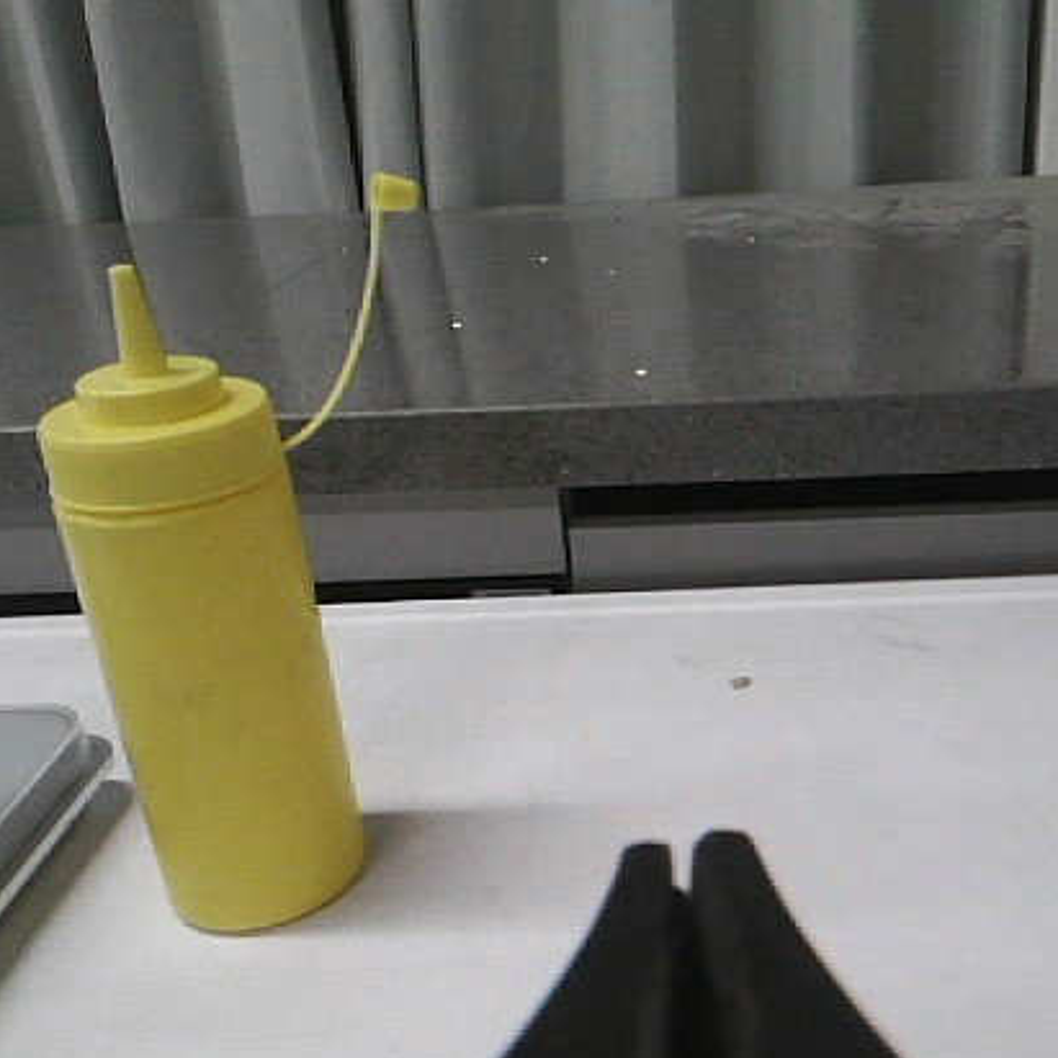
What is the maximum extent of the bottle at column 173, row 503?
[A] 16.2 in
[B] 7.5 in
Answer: [B] 7.5 in
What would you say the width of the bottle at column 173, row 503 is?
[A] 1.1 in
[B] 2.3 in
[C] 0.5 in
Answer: [B] 2.3 in
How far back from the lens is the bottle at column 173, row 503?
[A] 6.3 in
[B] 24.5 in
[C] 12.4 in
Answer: [C] 12.4 in
